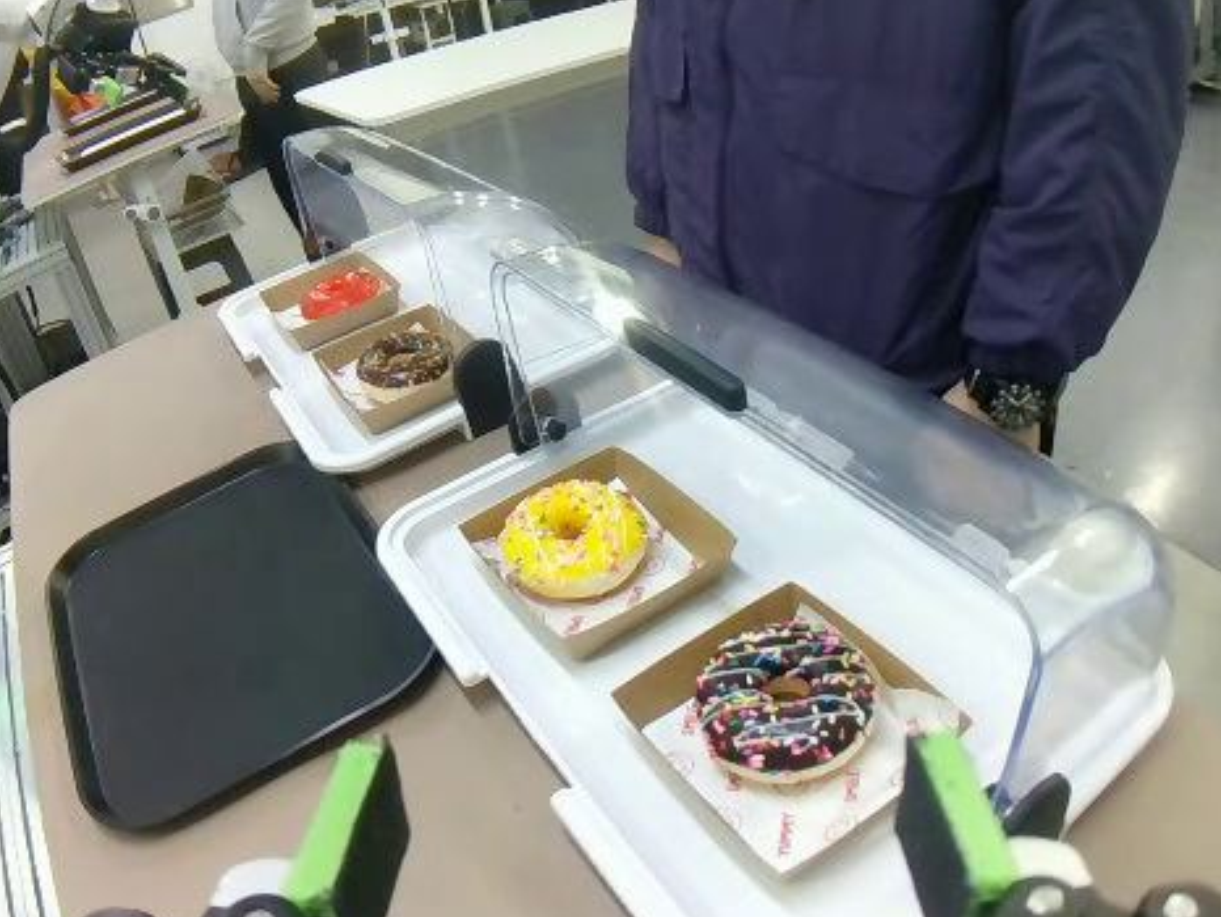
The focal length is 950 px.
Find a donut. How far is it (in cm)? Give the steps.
Position in the image: (784, 695)
Opposite edges: (704, 727), (875, 678)
Apparent size = sqrt((875 - 704)**2 + (727 - 678)**2) = 178 px
True size ~ 9.0 cm
Depth = focal length * true size / apparent size = 950 * 9.0 / 178 = 48.0 cm
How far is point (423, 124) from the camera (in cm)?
173.4
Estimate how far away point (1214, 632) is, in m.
1.351
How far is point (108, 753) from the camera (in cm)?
54.1
